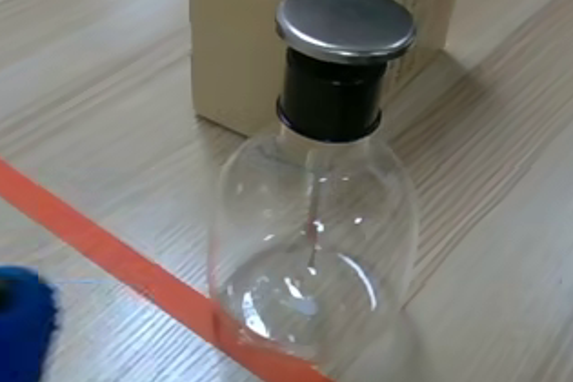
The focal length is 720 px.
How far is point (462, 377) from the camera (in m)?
0.331
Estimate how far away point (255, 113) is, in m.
0.424
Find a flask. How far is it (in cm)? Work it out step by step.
Pixel: (313, 228)
Edge pixels: (232, 157), (411, 187)
Span in pixels = √((411 − 232)² + (187 − 157)²) = 181 px
Physical span ≈ 7.6 cm
Distance = focal length × physical span ÷ span in pixels = 720 × 7.6 ÷ 181 = 30.2 cm
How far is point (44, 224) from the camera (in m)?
0.382
